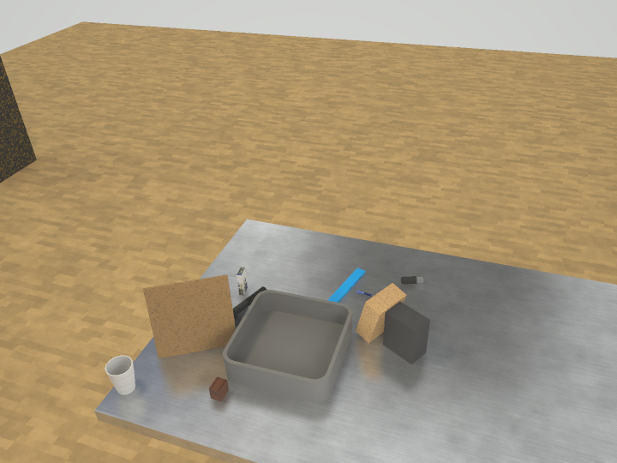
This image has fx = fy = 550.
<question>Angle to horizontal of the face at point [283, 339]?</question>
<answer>0 degrees</answer>
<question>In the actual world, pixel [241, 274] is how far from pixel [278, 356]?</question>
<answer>19.8 cm</answer>
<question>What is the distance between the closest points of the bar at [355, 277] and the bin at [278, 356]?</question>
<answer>3.4 cm</answer>
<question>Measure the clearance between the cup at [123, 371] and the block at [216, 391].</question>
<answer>13.4 cm</answer>
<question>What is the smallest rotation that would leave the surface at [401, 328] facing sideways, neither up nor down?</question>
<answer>1 degree</answer>
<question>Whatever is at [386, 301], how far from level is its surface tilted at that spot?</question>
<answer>15 degrees</answer>
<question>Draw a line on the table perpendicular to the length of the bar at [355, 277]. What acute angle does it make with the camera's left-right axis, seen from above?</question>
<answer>35 degrees</answer>
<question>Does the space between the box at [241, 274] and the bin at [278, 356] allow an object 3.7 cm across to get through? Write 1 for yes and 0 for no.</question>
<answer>1</answer>
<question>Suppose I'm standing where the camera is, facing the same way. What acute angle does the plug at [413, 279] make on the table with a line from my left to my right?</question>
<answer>1 degree</answer>
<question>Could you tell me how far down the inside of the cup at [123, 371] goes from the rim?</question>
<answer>5.2 cm</answer>
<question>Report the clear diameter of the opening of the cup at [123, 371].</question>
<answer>4.2 cm</answer>
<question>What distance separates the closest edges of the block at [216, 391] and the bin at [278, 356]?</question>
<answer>1.7 cm</answer>
